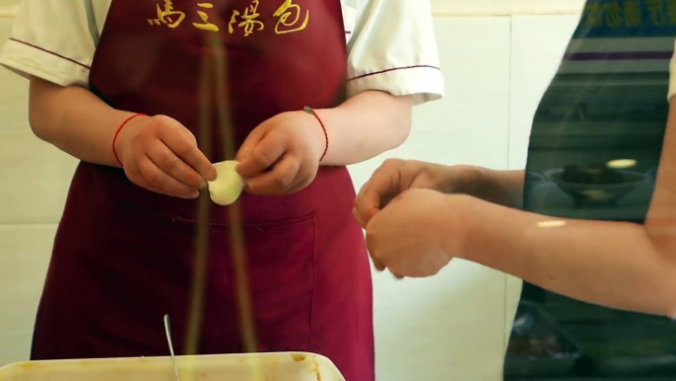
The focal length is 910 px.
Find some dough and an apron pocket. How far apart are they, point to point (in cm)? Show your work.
Dough: at (226, 184), depth ~ 121.7 cm
Apron pocket: at (282, 281), depth ~ 132.7 cm
Offset across the image ~ 15.6 cm
Depth offset = 132.7 - 121.7 = 11.0 cm
Distance = sqrt(offset across the image**2 + depth offset**2) = sqrt(15.6**2 + 11.0**2) = 19.1 cm
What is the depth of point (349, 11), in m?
1.285
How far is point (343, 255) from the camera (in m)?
1.364
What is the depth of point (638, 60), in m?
1.030
